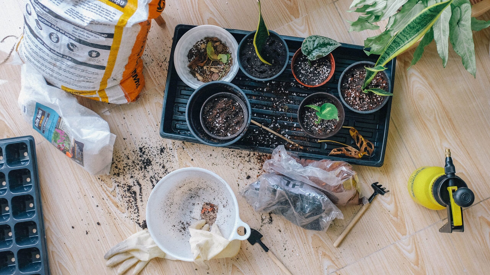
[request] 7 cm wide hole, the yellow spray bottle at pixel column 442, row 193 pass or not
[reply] No.
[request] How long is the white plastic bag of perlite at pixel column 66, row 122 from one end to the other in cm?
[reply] 28.3
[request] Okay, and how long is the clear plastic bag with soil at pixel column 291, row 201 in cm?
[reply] 22.4
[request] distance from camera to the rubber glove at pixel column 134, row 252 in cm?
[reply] 82.6
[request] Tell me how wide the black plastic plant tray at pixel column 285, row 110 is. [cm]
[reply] 25.6
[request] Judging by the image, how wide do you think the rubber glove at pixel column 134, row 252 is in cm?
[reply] 8.8
